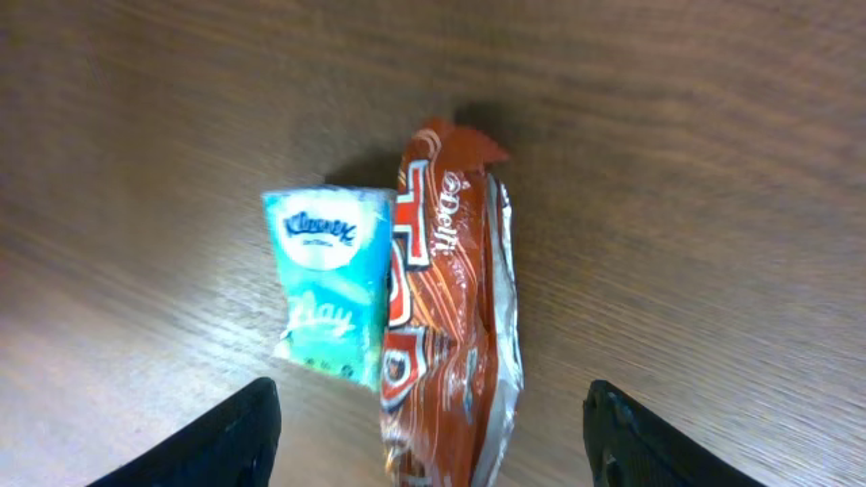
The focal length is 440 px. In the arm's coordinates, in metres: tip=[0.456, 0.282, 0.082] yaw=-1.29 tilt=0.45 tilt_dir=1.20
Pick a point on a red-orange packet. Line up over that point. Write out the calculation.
Red-orange packet: at (452, 371)
Where the gripper would land: (489, 323)
Error right in the image ≈ -0.010 m
Error up in the image ≈ -0.017 m
Image right, in the arm's axes = (cos(yaw), sin(yaw)) = (cos(-1.29), sin(-1.29)) = (0.277, -0.961)
Image up, in the arm's axes = (-sin(yaw), cos(yaw)) = (0.961, 0.277)
Move = error right × image right + error up × image up = -0.010 × (0.277, -0.961) + (-0.017) × (0.961, 0.277) = (-0.019, 0.005) m
Goal = tip + move = (0.456, 0.282) + (-0.019, 0.005) = (0.437, 0.287) m
Length of the move = √((-0.019)² + 0.005²) = 0.01965 m
Lined up before moving (within 0.02 m)? 0.01965 < 0.02, so yes
